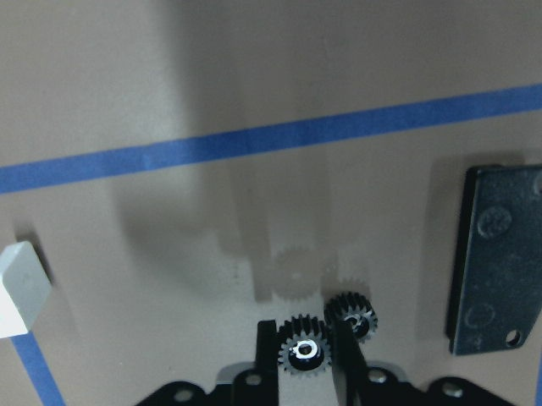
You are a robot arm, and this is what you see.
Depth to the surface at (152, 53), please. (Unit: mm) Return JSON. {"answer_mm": 134}
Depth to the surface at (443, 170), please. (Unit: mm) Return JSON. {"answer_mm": 157}
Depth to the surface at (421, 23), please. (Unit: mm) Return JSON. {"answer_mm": 137}
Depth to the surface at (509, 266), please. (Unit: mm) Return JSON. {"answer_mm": 165}
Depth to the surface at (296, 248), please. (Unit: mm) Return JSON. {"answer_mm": 164}
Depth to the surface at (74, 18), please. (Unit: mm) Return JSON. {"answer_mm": 128}
